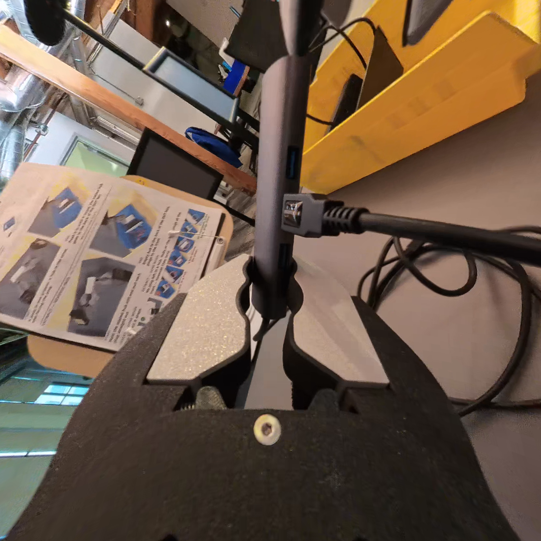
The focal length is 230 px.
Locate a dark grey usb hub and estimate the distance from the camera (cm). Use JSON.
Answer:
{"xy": [278, 164], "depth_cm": 9.6}

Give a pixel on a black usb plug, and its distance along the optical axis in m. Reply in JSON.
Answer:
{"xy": [304, 216], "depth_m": 0.088}

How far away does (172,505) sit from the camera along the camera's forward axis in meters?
0.04

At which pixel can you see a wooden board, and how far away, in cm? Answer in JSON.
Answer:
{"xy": [68, 357], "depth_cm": 34.4}

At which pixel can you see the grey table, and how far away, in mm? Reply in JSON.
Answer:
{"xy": [439, 336], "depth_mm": 203}

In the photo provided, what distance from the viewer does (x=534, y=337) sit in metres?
0.16

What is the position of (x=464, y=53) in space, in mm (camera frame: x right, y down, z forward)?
(158, -176, 185)

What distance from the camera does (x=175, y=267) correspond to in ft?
1.30

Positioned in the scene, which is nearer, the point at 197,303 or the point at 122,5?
the point at 197,303

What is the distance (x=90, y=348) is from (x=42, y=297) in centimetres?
11.0

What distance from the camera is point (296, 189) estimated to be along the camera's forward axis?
10.2cm

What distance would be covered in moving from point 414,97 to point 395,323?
228 mm

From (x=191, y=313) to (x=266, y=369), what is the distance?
0.35 meters

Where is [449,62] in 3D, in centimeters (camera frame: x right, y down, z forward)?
(15.2, -17.6, 19.2)

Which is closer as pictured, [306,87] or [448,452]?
[448,452]

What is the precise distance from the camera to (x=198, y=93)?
2.673 ft

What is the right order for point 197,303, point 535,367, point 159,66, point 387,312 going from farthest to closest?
point 159,66, point 387,312, point 535,367, point 197,303

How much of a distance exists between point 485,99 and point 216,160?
3.09 m

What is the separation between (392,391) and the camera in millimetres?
61

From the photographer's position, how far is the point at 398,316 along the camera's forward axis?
9.40 inches

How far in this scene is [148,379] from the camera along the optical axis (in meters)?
0.06

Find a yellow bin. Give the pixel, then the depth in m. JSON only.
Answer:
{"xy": [410, 102], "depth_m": 0.231}
